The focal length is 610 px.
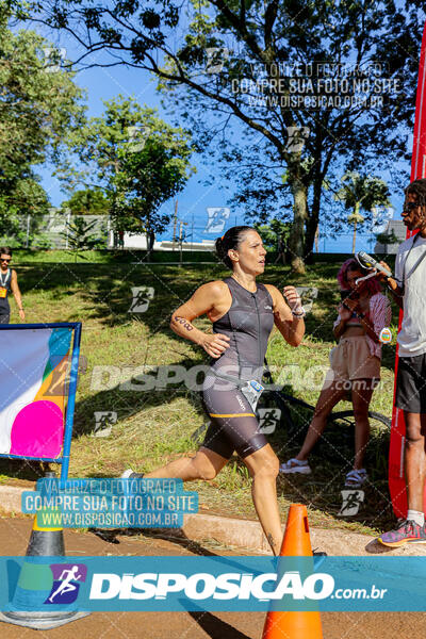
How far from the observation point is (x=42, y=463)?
683cm

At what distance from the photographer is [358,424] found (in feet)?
17.8

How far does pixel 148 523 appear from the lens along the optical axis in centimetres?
511

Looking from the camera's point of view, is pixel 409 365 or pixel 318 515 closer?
pixel 409 365

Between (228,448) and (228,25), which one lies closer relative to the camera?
(228,448)

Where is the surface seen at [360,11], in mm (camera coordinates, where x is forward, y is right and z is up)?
(16297, 3948, 8252)

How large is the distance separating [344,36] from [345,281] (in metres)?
13.6

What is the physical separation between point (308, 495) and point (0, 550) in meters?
2.61

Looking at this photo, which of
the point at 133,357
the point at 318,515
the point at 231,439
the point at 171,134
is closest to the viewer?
the point at 231,439

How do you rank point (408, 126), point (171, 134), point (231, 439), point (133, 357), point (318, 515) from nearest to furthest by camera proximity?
point (231, 439), point (318, 515), point (133, 357), point (408, 126), point (171, 134)

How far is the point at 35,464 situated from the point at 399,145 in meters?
14.3

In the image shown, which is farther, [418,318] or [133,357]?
[133,357]

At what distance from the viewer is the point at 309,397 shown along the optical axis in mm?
7695

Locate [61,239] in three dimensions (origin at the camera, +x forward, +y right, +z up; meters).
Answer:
(35.09, -8.75, 4.63)

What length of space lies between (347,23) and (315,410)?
1435 cm

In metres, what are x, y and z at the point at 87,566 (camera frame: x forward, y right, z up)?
(4.15, -0.85, -1.68)

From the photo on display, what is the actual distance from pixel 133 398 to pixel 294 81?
11109 mm

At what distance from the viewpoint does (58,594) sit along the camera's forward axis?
3.50m

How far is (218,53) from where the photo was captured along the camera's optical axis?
1655 cm

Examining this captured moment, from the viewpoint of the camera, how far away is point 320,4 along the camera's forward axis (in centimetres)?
1628

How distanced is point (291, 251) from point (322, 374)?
27.5ft

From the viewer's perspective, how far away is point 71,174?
3931 cm

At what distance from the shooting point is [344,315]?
18.3 ft
